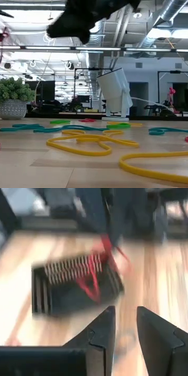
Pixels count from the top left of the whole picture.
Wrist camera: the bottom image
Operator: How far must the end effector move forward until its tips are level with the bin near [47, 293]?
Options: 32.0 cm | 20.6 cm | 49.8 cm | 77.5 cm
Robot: 20.6 cm
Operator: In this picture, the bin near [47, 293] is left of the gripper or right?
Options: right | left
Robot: left
